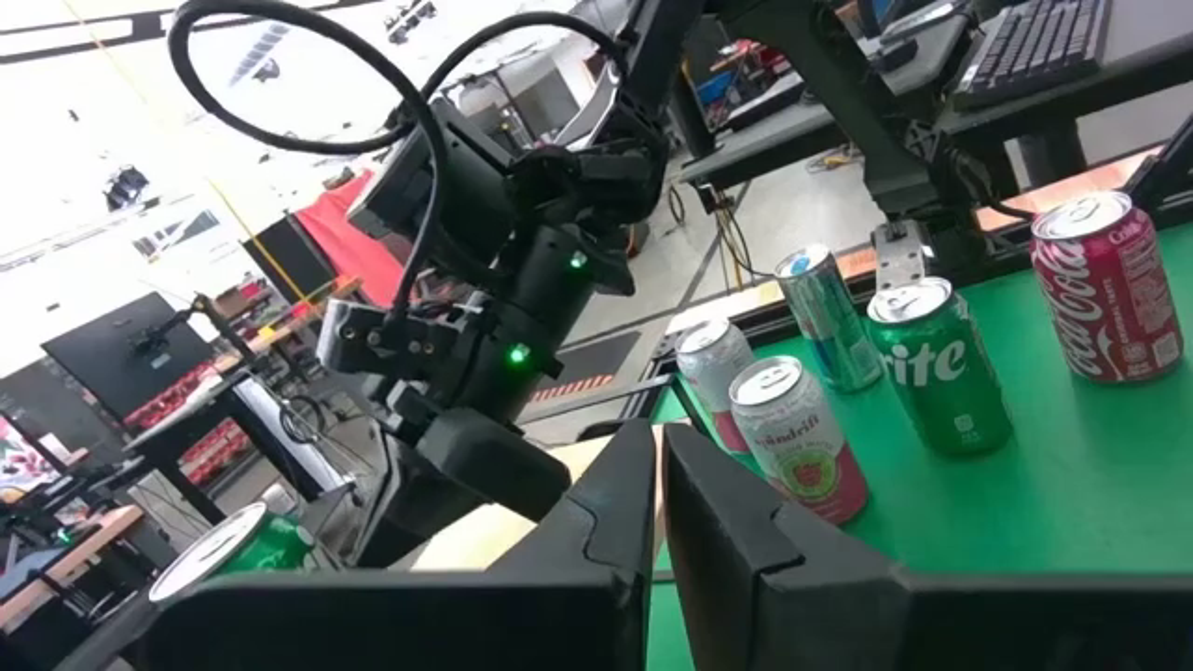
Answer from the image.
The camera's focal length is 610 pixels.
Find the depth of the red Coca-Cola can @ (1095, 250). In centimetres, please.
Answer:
About 37.5 centimetres.
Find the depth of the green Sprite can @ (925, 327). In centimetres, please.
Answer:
About 39.6 centimetres.
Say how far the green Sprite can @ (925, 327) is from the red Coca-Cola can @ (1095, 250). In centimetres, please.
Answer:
About 11.0 centimetres.
